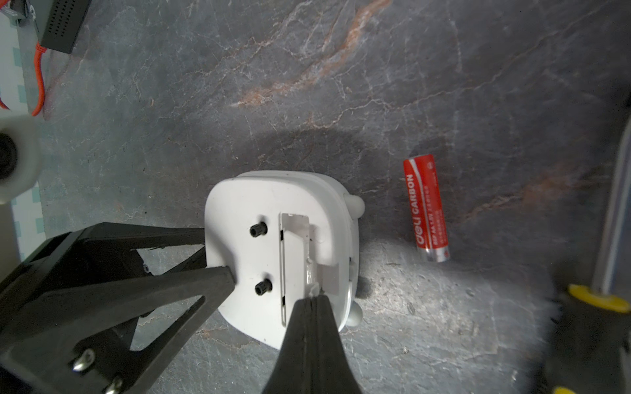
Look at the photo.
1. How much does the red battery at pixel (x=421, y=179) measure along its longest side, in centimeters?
Looks like 4.7 cm.
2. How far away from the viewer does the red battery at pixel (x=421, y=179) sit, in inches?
Maybe 4.0 in.
